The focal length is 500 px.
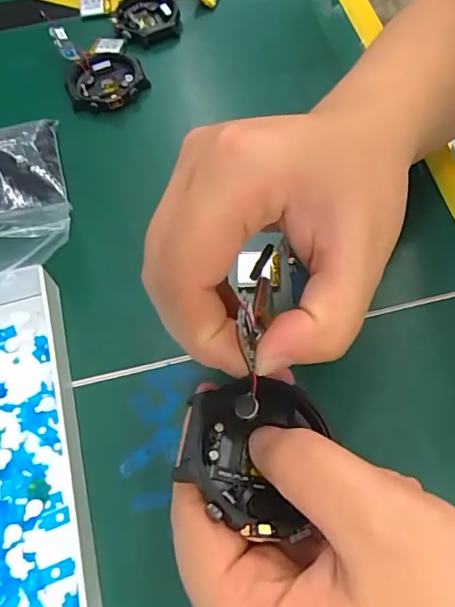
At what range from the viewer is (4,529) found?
0.233 metres

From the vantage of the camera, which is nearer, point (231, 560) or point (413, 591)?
point (413, 591)

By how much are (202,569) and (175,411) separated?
0.108 meters

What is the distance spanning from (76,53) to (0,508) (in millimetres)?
287

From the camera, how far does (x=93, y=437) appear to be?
0.252m

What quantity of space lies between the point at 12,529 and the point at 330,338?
0.559 feet

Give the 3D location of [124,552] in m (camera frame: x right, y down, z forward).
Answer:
(-0.044, 0.107, 0.231)

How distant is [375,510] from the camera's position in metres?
0.131

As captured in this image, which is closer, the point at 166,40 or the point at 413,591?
the point at 413,591

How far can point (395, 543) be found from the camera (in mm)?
126

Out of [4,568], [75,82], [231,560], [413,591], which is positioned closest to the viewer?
[413,591]

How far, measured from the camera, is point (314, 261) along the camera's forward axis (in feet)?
0.526

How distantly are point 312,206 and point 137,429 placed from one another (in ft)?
0.498

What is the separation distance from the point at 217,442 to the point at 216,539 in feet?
0.091

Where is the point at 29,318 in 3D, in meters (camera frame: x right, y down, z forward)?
(-0.104, 0.007, 0.277)

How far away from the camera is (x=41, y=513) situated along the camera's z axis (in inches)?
9.29

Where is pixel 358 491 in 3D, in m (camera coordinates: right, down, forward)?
(0.035, 0.049, 0.135)

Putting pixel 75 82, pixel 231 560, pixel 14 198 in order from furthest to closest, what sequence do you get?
pixel 75 82 > pixel 14 198 > pixel 231 560

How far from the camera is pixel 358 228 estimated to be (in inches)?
6.00

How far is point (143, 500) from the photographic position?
0.237 meters

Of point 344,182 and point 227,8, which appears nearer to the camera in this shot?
point 344,182

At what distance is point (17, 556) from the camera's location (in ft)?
0.751

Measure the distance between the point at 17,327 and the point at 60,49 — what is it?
0.655ft
